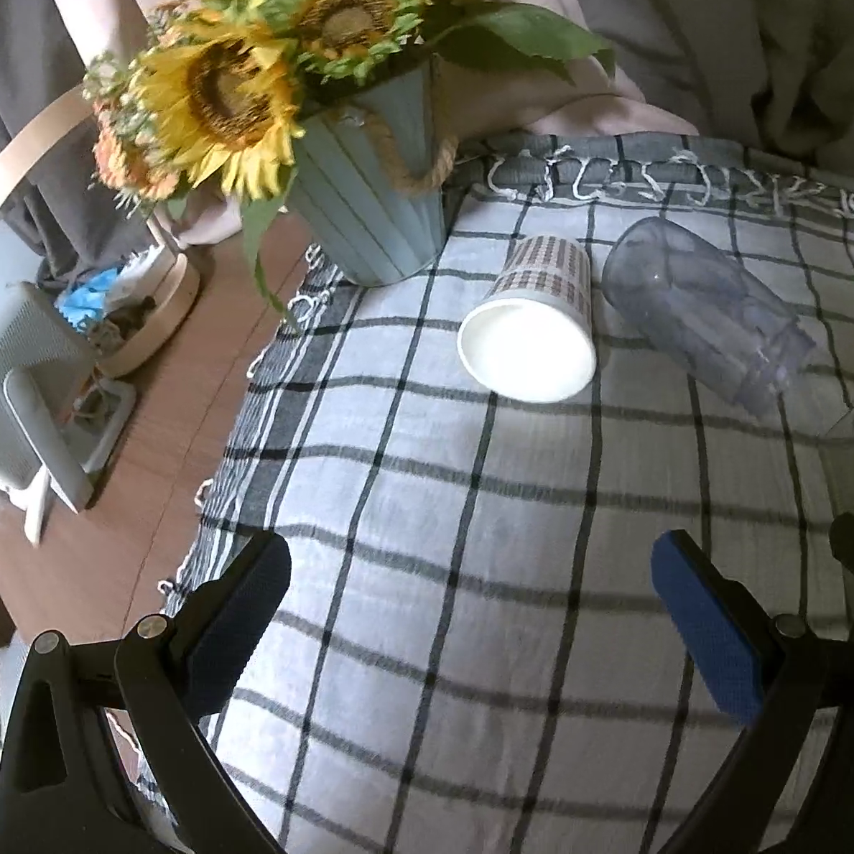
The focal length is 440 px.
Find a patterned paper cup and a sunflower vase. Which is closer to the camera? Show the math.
Patterned paper cup: at (525, 343), depth ~ 22.0 cm
Sunflower vase: at (381, 236), depth ~ 29.3 cm
Compare the depths: 22.0 < 29.3
Closer to the camera: patterned paper cup
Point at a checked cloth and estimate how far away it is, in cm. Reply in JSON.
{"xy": [469, 670], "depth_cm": 17.9}
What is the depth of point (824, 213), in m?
0.279
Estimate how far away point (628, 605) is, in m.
0.180
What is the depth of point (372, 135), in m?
0.216
